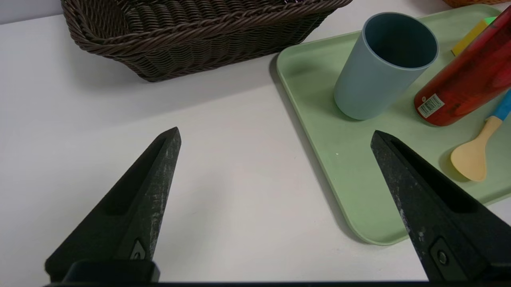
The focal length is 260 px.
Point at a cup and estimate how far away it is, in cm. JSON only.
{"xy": [383, 67], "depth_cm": 22.6}
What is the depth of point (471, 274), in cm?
6.5
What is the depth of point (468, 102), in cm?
26.8
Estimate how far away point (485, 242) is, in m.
0.07
